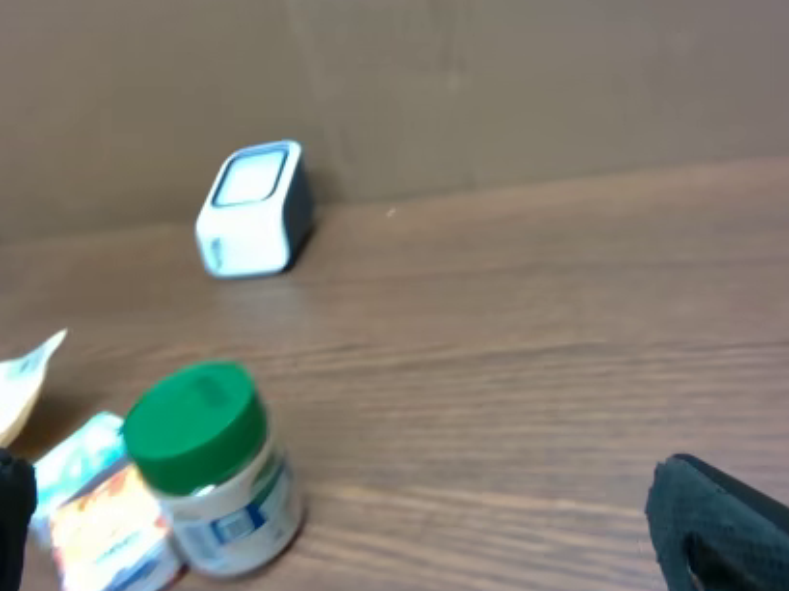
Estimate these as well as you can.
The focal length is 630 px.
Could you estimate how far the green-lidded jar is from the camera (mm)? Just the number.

270

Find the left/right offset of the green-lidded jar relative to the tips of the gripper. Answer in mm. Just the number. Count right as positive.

-63

